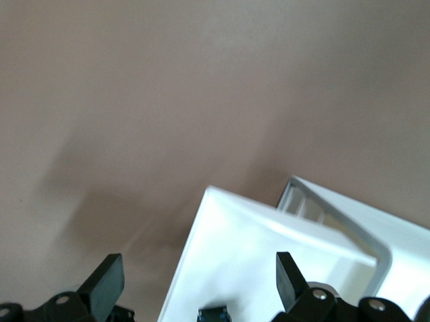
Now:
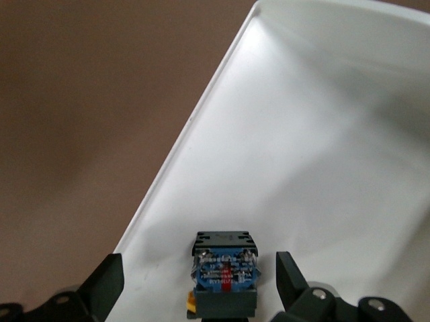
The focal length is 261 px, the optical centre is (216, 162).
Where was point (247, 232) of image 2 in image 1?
[225, 305]
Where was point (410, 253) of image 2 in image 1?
hidden
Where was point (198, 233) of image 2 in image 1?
[198, 309]
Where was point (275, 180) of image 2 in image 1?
[237, 274]
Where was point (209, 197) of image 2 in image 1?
[201, 290]
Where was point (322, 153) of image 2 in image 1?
[262, 256]
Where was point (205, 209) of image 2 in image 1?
[200, 296]
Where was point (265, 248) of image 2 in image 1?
[238, 310]
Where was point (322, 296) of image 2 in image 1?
on the gripper
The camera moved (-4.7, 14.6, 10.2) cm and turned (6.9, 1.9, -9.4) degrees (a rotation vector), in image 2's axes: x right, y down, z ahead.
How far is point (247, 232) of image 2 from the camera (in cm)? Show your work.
In image 1: (225, 305)
Lens distortion: small
With the camera's turn undone = (225, 305) rotated by (-6.9, -1.9, 9.4) degrees = (189, 348)
Parallax in y = 348 − 232 = 116 px
Pixels from centre = 348 − 162 = 186 px
Depth = (focal length × move down − pixels from centre × move ahead) ÷ parallax = (261 × 14.6 − 186 × 10.2) ÷ 116 = (3810.6 − 1897.2) ÷ 116 = 1913.4 ÷ 116 = 16.5 cm
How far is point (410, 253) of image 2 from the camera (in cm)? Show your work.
In image 1: hidden, so can't triangulate
Estimated depth ≈ 16.5 cm
